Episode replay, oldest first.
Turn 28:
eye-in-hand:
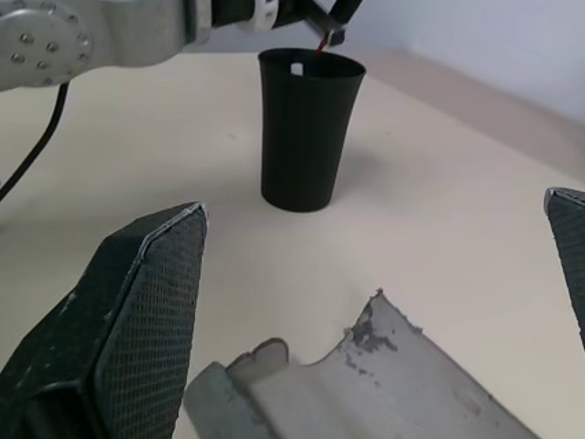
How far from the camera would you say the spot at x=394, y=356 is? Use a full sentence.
Relative to the camera, the spot at x=394, y=356 sits at a depth of 11.2 in.
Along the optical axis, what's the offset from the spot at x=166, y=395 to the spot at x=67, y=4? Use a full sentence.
Subtracting the depth of the spot at x=166, y=395 from that of the spot at x=67, y=4 gives 6.9 in.
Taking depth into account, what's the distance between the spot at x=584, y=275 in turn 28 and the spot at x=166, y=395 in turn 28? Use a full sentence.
Taking depth into account, the spot at x=584, y=275 in turn 28 and the spot at x=166, y=395 in turn 28 are 2.6 in apart.
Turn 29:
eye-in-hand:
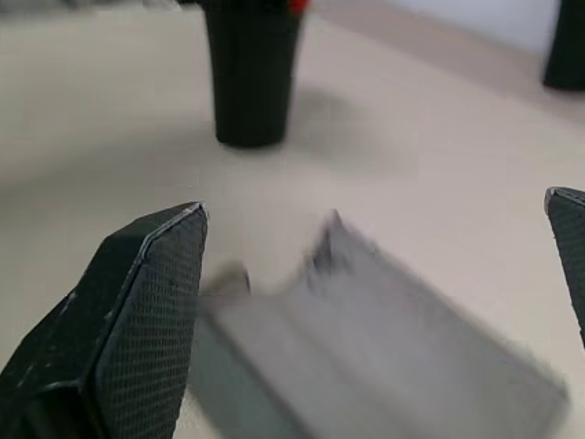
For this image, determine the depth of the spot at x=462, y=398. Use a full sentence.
Relative to the camera, the spot at x=462, y=398 sits at a depth of 10.1 in.
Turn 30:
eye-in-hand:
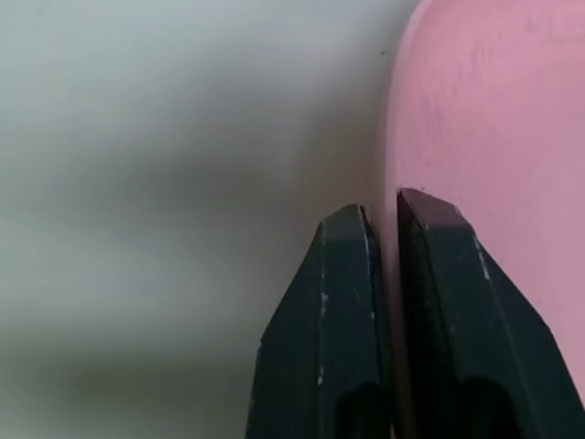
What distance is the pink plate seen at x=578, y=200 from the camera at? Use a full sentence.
The camera sees the pink plate seen at x=578, y=200 at a depth of 5.0 in.
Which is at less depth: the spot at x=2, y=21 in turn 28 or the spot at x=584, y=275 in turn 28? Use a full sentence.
In the comparison between the spot at x=2, y=21 in turn 28 and the spot at x=584, y=275 in turn 28, the closer to the camera is the spot at x=584, y=275 in turn 28.
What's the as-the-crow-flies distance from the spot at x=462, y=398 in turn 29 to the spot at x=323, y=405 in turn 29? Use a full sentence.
The distance from the spot at x=462, y=398 in turn 29 to the spot at x=323, y=405 in turn 29 is 2.6 in.
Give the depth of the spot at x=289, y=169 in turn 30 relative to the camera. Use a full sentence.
The camera sees the spot at x=289, y=169 in turn 30 at a depth of 5.4 in.
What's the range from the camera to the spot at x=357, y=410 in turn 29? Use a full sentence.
The spot at x=357, y=410 in turn 29 has a depth from the camera of 9.8 in.
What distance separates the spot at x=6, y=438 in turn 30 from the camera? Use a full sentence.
Measured from the camera, the spot at x=6, y=438 in turn 30 is 4.1 in away.
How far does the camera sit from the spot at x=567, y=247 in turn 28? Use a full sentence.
The camera's distance to the spot at x=567, y=247 in turn 28 comes out to 3.6 in.
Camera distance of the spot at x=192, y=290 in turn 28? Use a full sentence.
The spot at x=192, y=290 in turn 28 is at a depth of 3.8 in.
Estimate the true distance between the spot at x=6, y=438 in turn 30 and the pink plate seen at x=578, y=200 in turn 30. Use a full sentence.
The estimated distance from the pink plate seen at x=578, y=200 in turn 30 to the spot at x=6, y=438 in turn 30 is 5.2 in.
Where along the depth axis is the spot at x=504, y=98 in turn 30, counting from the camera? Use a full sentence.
The spot at x=504, y=98 in turn 30 lies at roughly 5.4 in from the camera.
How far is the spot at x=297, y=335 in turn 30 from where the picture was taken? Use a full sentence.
The spot at x=297, y=335 in turn 30 lies at roughly 2.6 in from the camera.
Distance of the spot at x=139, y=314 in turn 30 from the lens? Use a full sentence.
Along the camera's viewing axis, the spot at x=139, y=314 in turn 30 is 4.6 in out.
